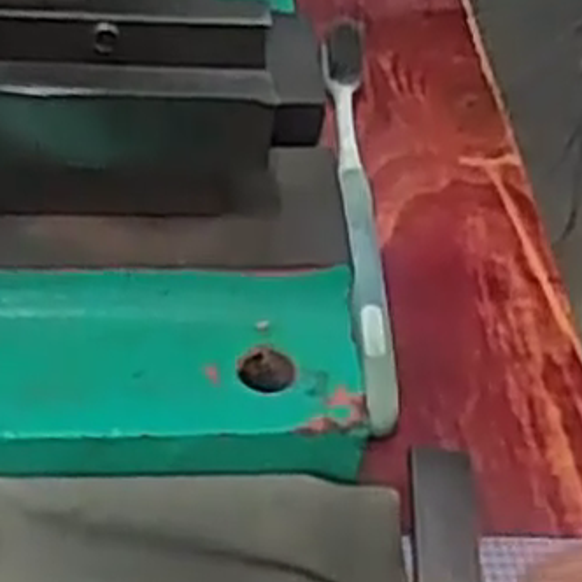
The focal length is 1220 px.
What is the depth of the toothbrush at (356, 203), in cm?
42.3
